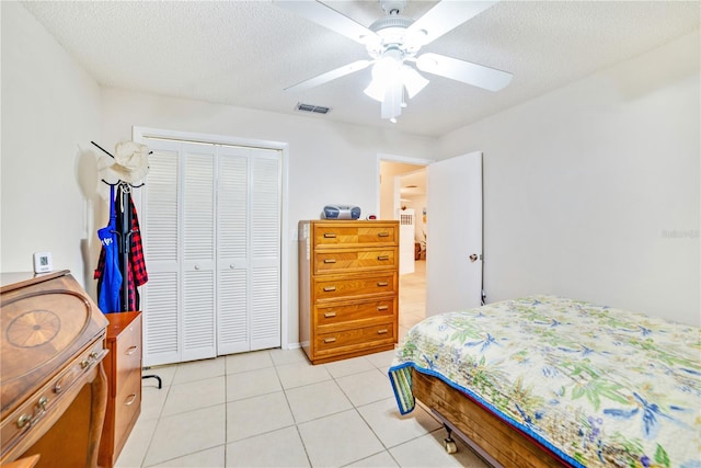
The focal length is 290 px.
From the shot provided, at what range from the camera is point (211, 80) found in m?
2.36

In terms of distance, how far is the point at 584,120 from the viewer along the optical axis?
234cm

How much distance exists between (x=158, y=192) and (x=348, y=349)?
2.27 meters

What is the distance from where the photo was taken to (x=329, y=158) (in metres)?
3.25

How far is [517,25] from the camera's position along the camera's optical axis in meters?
1.72

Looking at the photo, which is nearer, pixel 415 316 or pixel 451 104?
pixel 451 104

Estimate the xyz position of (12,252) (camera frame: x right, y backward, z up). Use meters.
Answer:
(-1.69, -1.47, -0.09)

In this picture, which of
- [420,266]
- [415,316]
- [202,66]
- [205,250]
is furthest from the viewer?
[420,266]

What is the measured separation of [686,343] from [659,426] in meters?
0.91

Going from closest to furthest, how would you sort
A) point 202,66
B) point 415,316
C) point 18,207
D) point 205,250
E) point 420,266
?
point 18,207
point 202,66
point 205,250
point 415,316
point 420,266

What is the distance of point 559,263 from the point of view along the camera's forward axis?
2516mm

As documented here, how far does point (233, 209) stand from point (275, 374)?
1.57 metres

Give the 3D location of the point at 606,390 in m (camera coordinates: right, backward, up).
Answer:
(0.94, -1.08, -0.57)

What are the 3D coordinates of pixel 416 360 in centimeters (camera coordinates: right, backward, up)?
(41, -181, -78)

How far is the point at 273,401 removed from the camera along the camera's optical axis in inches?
84.8

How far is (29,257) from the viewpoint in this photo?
1.59m

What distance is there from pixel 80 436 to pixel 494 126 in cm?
377

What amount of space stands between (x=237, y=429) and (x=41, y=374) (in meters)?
1.26

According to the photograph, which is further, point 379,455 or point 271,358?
point 271,358

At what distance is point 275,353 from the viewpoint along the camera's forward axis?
298 cm

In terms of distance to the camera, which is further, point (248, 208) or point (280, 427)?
point (248, 208)

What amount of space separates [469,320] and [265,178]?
7.45 feet

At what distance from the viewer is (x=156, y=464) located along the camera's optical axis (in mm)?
1577
